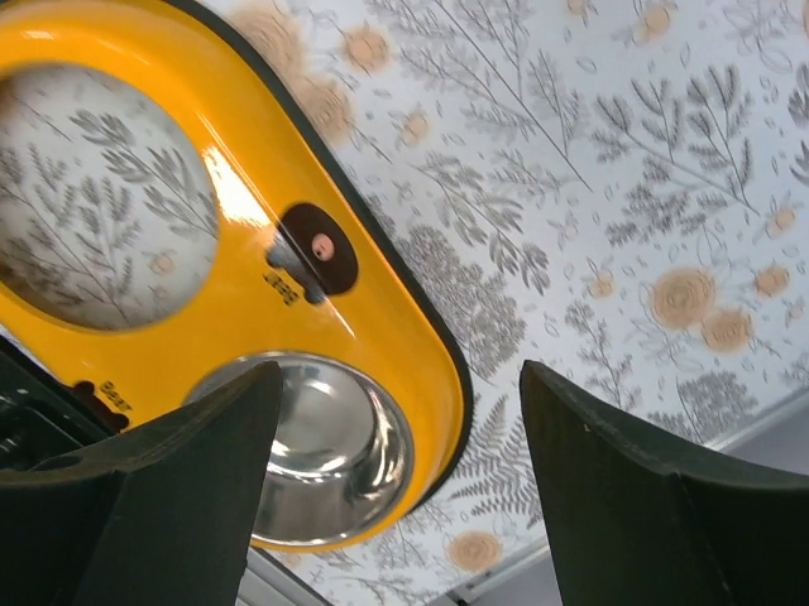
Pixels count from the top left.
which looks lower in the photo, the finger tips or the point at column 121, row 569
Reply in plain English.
The point at column 121, row 569 is lower in the photo.

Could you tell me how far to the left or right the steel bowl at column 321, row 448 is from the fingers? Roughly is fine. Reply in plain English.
The off-center distance of the steel bowl from the gripper centerline is 56mm to the left.

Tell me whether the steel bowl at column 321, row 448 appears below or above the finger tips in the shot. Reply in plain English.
In the shot, the steel bowl at column 321, row 448 is below the finger tips.

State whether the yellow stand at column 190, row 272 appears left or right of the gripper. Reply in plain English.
In this image, the yellow stand sits on the gripper's left.

